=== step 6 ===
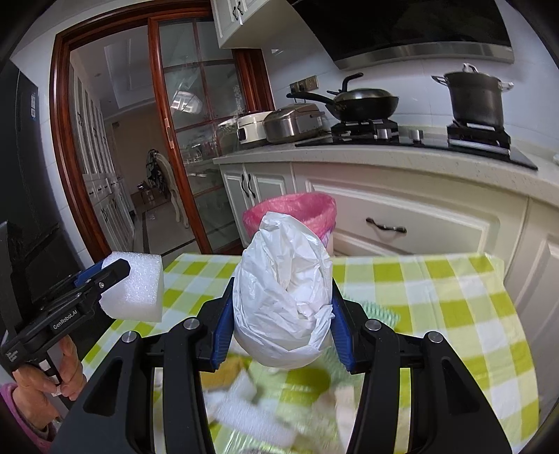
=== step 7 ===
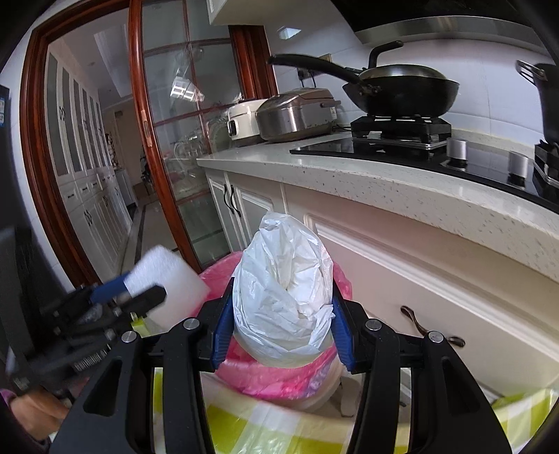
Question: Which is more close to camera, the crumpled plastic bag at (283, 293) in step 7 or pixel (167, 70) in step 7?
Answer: Going with the crumpled plastic bag at (283, 293) in step 7.

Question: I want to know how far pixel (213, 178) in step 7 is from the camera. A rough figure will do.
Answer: Approximately 1.0 m.

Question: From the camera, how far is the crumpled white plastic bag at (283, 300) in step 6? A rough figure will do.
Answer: Roughly 0.1 m from the viewpoint.

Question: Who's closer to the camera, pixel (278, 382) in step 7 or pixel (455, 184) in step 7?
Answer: Pixel (455, 184) in step 7 is the nearer one.

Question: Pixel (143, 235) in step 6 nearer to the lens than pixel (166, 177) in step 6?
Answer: no

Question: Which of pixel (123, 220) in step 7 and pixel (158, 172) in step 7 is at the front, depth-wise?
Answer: Going with pixel (158, 172) in step 7.

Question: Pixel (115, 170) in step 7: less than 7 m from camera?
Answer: yes

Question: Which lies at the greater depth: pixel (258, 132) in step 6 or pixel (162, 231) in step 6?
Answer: Pixel (162, 231) in step 6, I'd say.

